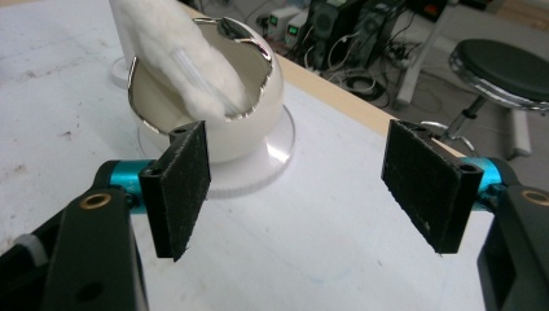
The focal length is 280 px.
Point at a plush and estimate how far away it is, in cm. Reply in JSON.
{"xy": [170, 44], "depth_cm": 17.0}
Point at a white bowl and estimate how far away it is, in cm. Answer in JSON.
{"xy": [235, 136], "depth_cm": 21.6}
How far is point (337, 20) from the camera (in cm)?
141.6
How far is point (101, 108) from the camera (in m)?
0.32
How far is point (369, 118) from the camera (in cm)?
38.7
